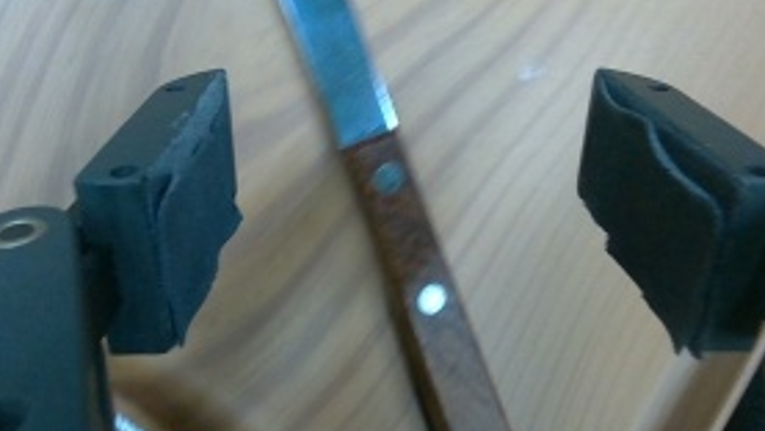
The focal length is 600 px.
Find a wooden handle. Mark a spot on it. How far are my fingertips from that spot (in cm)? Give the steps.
Where the fingertips would meet: pixel (421, 146), depth: about 11.2 cm
Wooden handle: pixel (446, 363), depth: about 13.7 cm
Ahead = object depth - fingertip depth = 13.7 - 11.2 = 2.5 cm
Right of the fingertips: about 0.8 cm
Down from the fingertips: about 5.0 cm
Total distance = sqrt(ahead^2 + right^2 + down^2) = sqrt(2.5^2 + 0.8^2 + 5.0^2) = 5.6 cm
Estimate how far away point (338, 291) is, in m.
0.135
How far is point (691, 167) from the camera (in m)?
0.078
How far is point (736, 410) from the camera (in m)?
0.151
